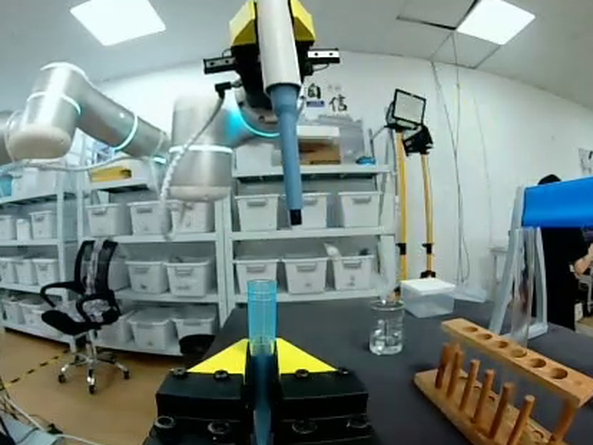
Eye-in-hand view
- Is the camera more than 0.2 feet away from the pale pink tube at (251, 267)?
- I can't see the pale pink tube here.
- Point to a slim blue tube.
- (261, 329)
